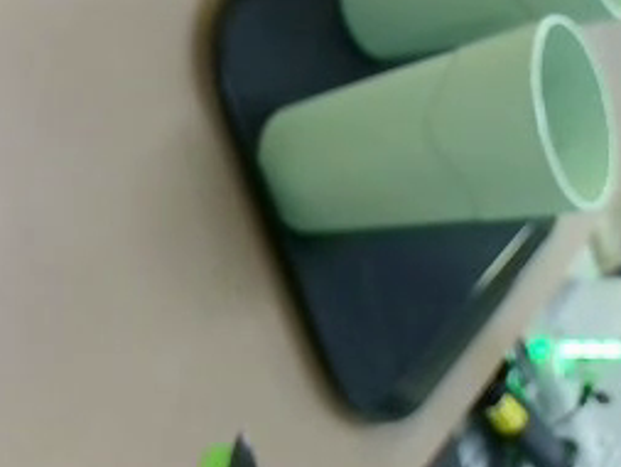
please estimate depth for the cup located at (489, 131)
That's 36.7 centimetres.

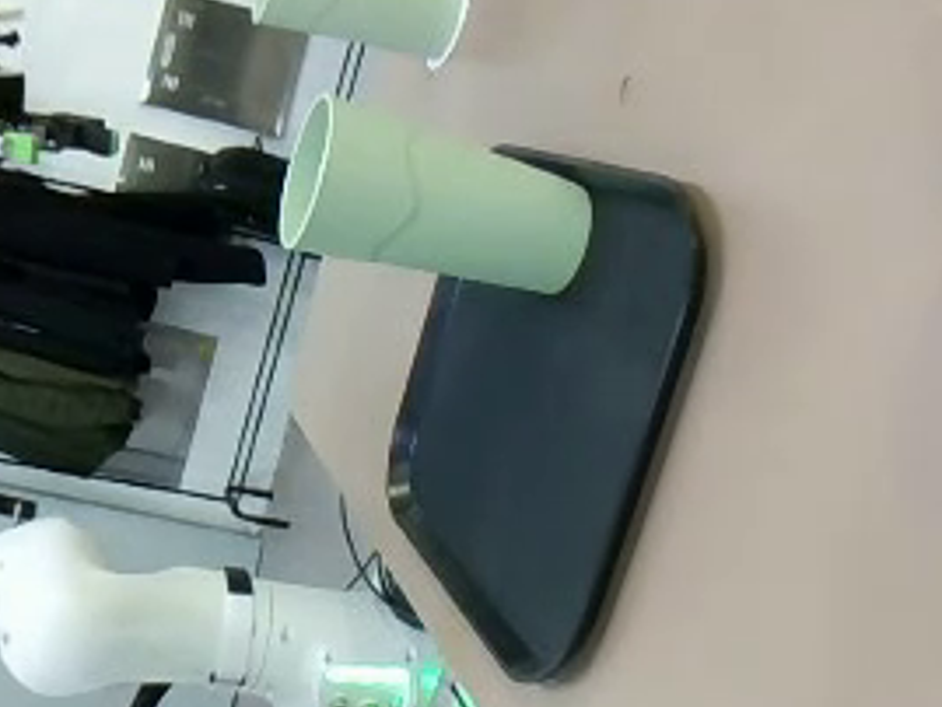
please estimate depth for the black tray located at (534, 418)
That's 70.4 centimetres.

